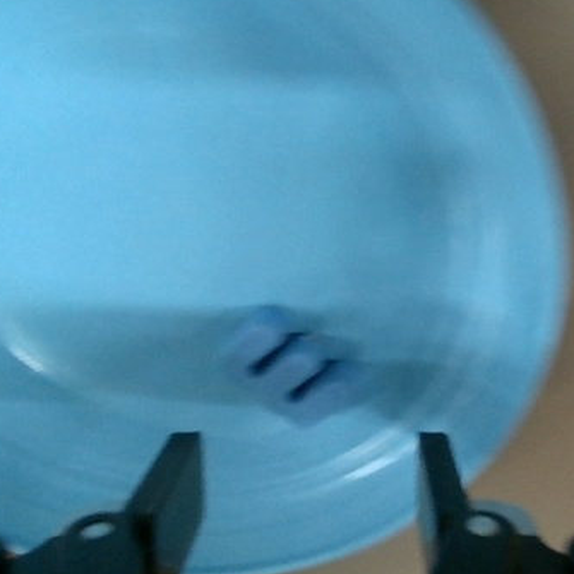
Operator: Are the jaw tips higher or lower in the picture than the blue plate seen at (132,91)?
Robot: lower
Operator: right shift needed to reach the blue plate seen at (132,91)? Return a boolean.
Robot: false
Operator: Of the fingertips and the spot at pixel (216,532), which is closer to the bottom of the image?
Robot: the spot at pixel (216,532)
